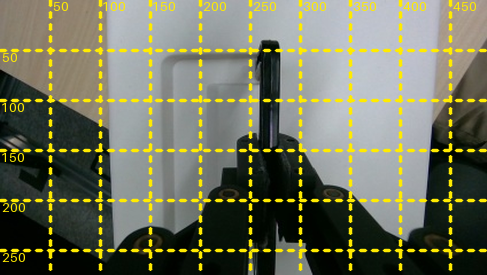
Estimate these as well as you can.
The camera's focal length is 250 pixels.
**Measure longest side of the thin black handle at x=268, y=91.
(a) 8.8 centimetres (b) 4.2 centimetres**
b

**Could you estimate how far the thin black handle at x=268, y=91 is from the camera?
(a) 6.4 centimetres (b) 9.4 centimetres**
b

